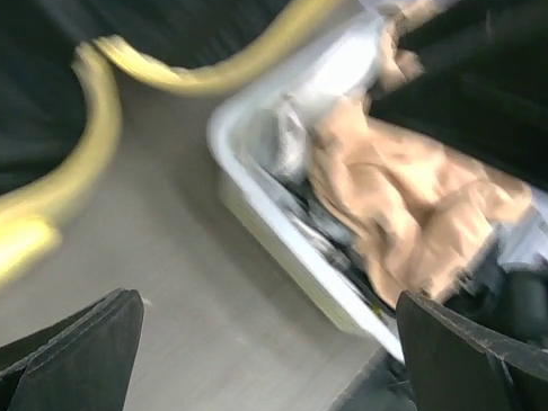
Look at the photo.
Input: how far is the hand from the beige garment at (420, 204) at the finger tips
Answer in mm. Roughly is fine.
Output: 285 mm
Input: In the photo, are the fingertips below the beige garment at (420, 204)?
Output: yes
